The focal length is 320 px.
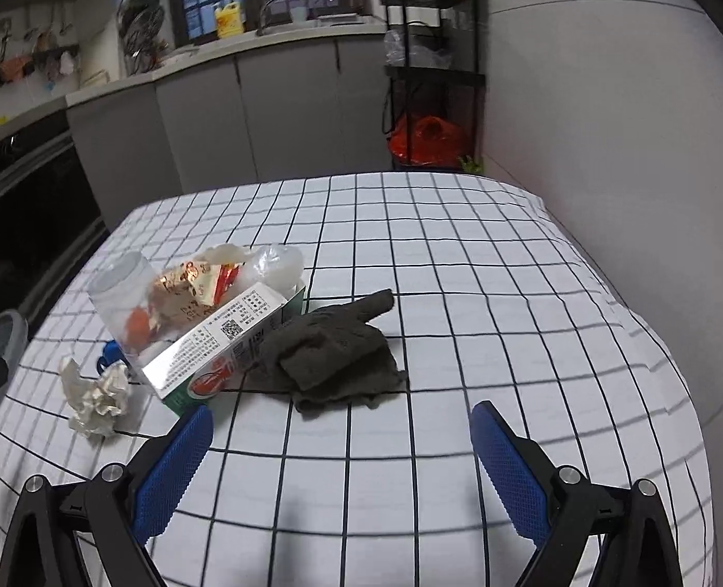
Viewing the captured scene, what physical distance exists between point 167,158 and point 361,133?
77.0cm

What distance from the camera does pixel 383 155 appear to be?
1.130 m

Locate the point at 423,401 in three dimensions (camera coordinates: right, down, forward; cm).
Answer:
(4.1, 6.9, 19.7)

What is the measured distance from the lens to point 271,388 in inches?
8.19

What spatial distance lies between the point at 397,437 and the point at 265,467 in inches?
3.25

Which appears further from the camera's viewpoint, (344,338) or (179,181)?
(179,181)

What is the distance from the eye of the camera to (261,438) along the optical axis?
179 millimetres

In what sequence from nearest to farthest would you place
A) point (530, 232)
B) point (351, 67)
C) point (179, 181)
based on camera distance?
point (530, 232)
point (351, 67)
point (179, 181)

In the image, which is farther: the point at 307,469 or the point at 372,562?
the point at 307,469

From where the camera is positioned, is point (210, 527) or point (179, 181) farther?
point (179, 181)

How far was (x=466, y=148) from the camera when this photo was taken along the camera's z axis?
0.776 meters

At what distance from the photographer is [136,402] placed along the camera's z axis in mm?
195

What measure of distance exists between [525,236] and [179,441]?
1.259 feet

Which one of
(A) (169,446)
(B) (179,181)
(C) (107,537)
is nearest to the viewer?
(C) (107,537)

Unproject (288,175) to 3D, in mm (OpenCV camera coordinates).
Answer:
(-279, -468, 1180)

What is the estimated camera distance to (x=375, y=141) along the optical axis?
3.581 feet

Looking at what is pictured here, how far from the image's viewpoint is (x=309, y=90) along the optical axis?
0.959 m

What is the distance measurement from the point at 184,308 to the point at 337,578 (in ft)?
0.693

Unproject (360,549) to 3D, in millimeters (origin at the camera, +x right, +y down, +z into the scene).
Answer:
(2, 132, 127)

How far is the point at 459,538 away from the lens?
128 mm

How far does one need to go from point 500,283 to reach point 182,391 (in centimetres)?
27.5

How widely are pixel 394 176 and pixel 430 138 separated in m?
0.393

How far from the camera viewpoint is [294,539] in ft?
0.432
